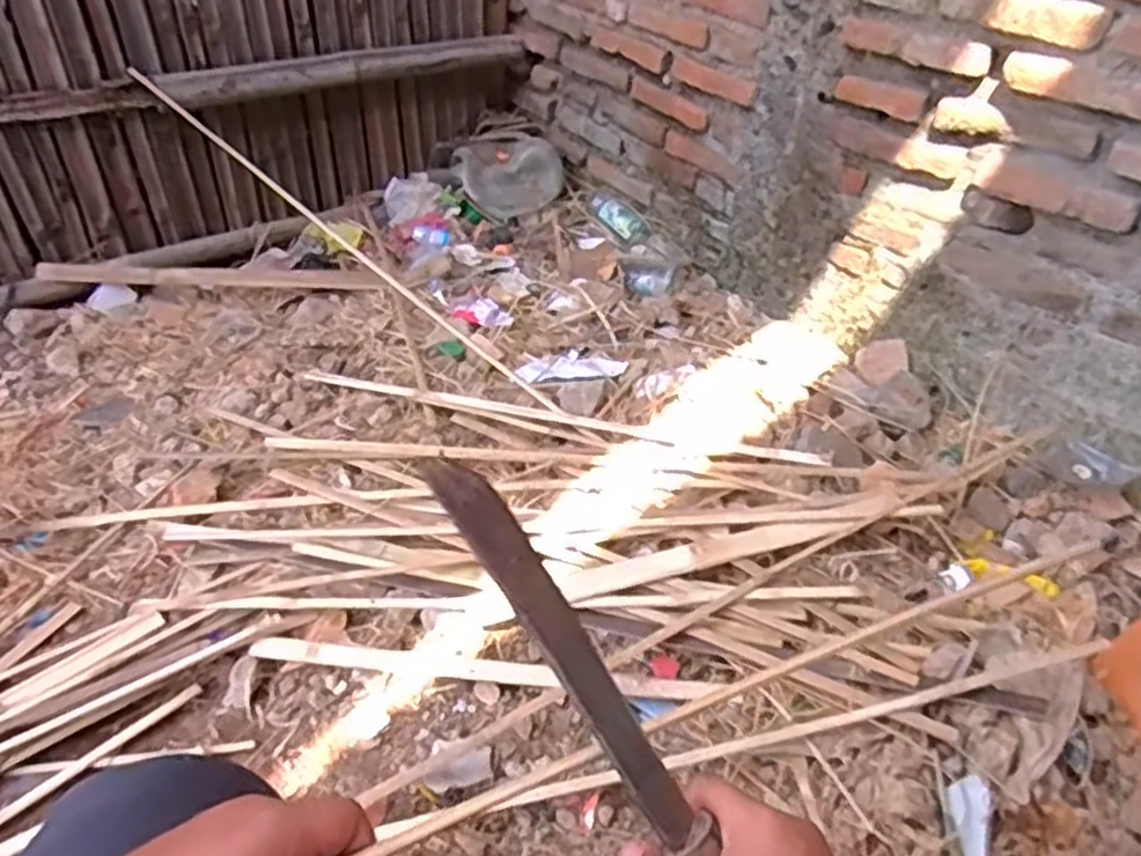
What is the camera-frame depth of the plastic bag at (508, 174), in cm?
180.0
